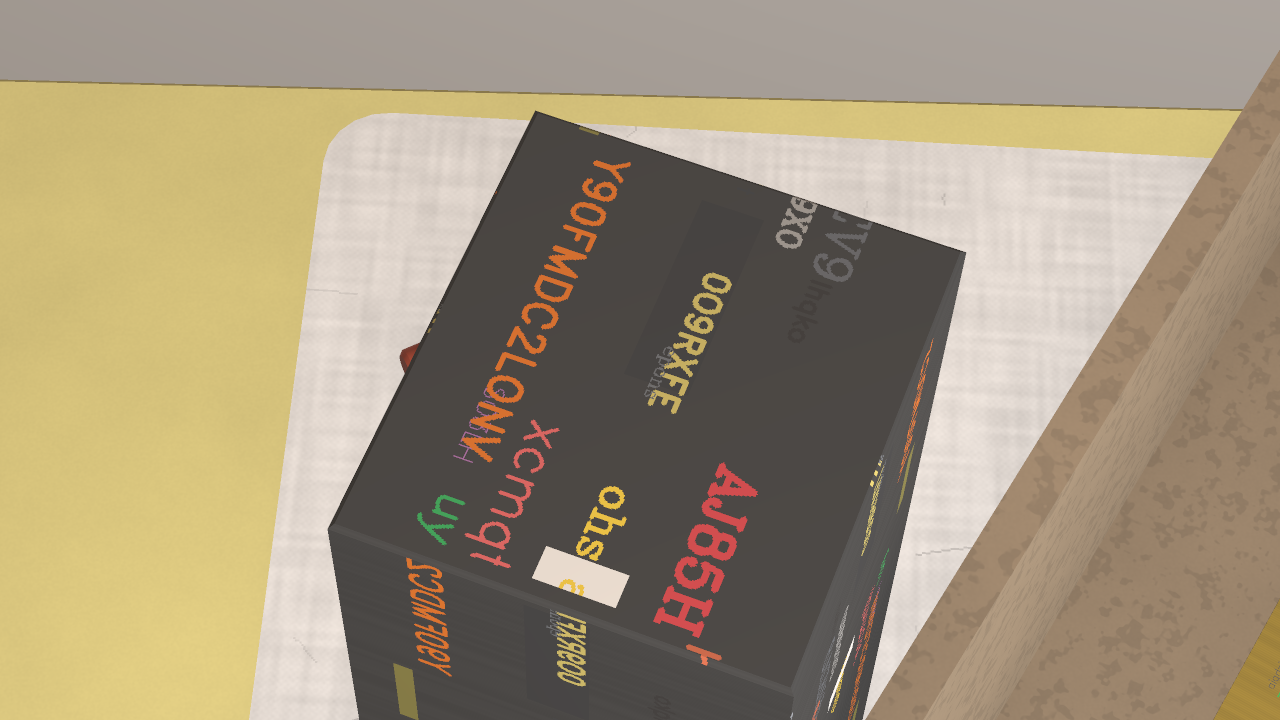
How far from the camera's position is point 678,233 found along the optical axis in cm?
42.5

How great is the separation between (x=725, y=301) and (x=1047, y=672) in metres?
0.222

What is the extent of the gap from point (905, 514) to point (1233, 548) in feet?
0.532

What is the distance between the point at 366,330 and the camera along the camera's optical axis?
0.656 meters

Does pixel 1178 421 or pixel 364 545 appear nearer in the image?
pixel 364 545

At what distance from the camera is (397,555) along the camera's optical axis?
0.398m

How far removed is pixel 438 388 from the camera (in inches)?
16.15

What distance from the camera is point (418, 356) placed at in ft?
1.355

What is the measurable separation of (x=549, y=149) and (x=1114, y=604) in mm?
239

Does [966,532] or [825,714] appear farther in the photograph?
[966,532]

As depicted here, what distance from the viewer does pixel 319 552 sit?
627 millimetres

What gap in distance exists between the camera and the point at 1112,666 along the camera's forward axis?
0.614m

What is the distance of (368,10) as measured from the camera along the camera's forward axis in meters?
1.035

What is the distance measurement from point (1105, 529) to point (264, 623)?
0.610 ft

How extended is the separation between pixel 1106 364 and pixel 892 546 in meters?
0.060

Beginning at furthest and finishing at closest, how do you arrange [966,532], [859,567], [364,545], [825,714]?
[966,532] > [825,714] > [859,567] > [364,545]

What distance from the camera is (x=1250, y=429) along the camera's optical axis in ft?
2.113

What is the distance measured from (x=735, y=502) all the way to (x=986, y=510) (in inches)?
9.56

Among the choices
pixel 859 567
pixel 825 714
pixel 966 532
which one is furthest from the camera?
pixel 966 532

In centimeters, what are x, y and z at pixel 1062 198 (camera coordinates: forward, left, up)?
(67.9, -10.2, 3.9)

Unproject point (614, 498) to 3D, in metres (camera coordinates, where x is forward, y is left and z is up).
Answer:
(0.402, 0.004, -0.020)

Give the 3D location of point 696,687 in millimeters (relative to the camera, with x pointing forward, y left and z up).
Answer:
(397, -8, -46)
